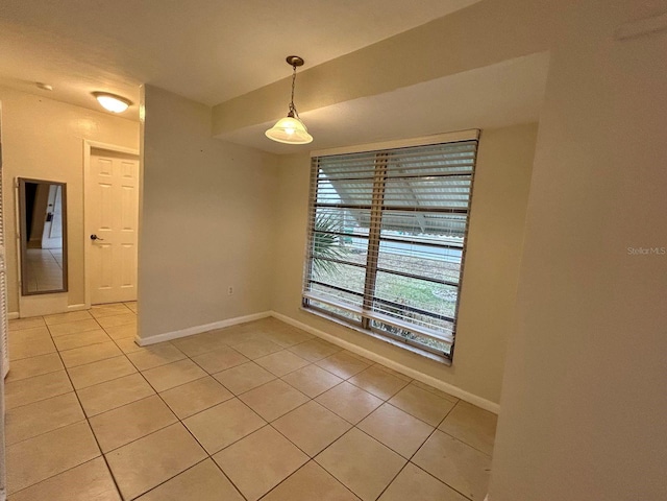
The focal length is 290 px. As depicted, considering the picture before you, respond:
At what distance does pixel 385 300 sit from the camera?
9.71 feet

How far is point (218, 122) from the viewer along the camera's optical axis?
3.11m

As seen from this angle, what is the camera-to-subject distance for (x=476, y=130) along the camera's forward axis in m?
2.30

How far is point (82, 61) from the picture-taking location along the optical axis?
2.36 metres

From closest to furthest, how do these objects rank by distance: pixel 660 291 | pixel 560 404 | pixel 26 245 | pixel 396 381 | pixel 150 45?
pixel 660 291 → pixel 560 404 → pixel 150 45 → pixel 396 381 → pixel 26 245

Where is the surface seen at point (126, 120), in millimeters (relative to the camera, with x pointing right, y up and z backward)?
(-2799, 1755, -3889)

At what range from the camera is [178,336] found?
126 inches

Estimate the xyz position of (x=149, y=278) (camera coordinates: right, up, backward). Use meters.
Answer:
(-1.88, -0.28, -2.95)

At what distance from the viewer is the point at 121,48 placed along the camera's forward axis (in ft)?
6.99

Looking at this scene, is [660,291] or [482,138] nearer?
[660,291]

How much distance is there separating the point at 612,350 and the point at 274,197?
3587mm

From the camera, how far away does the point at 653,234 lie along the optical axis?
103 centimetres

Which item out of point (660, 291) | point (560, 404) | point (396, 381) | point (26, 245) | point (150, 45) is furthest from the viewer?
point (26, 245)

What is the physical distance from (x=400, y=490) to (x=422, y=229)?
193 cm

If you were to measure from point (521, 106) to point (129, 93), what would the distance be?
3.57 metres

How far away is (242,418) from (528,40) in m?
2.71

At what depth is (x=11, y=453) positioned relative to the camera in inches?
61.6

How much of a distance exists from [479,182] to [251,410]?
249 centimetres

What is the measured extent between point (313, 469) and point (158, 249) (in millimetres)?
2499

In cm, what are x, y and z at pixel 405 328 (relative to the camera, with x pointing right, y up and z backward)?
(69, -74, -274)

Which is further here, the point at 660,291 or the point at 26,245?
the point at 26,245

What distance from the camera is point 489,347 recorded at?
232cm

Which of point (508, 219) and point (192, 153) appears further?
point (192, 153)
